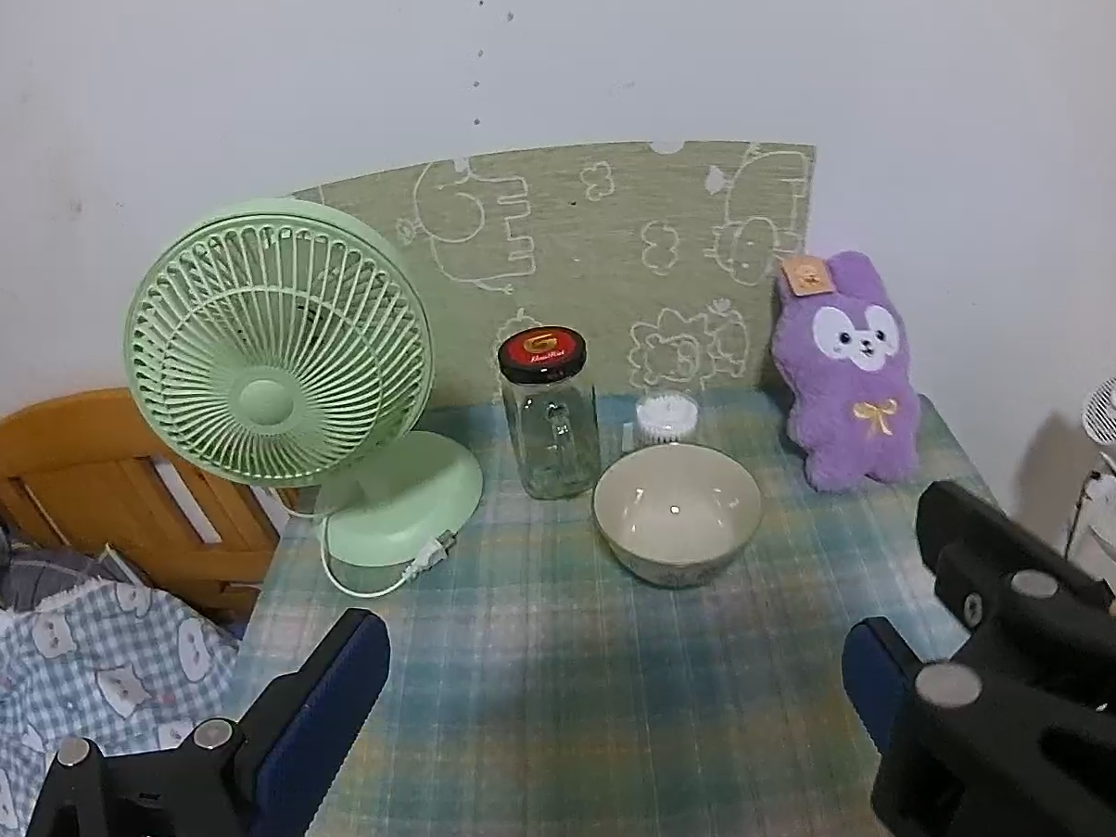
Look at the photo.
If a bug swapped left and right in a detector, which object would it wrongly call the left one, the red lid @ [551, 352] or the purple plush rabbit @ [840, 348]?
The purple plush rabbit
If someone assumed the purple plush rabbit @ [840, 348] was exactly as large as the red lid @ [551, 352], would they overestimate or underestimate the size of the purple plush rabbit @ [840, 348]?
Underestimate
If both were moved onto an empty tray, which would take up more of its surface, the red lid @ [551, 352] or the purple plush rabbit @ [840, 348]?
The purple plush rabbit
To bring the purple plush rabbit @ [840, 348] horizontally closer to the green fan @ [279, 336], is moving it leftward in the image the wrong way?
No
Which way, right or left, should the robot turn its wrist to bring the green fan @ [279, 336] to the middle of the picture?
Left
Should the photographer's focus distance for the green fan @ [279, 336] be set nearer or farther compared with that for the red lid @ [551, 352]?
Nearer
